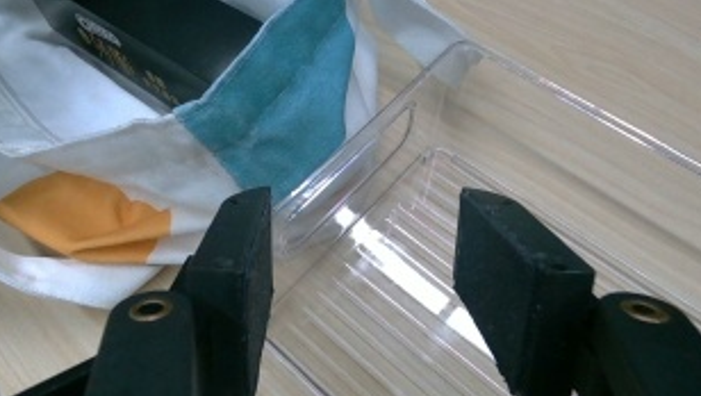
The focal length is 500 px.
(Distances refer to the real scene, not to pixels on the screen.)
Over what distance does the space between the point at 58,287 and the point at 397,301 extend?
155mm

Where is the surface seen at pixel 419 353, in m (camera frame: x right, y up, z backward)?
(0.031, -0.071, -0.228)

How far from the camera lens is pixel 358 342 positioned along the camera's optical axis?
0.230m

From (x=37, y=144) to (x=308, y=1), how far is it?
0.144m

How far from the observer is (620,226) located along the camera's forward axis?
0.871ft

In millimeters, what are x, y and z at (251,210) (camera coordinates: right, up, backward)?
(-19, -2, -92)

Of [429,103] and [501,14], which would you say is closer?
[429,103]

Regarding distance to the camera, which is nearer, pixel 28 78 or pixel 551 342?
pixel 551 342

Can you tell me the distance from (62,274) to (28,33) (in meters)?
0.201

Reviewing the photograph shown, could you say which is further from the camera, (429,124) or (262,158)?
(429,124)

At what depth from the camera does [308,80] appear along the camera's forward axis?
7.69 inches

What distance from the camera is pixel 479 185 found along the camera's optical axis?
0.907ft

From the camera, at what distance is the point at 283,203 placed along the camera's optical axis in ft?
0.591

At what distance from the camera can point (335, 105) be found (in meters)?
0.204

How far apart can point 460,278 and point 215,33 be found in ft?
0.650

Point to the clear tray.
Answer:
[429, 290]

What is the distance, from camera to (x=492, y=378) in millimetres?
223

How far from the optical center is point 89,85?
264 mm
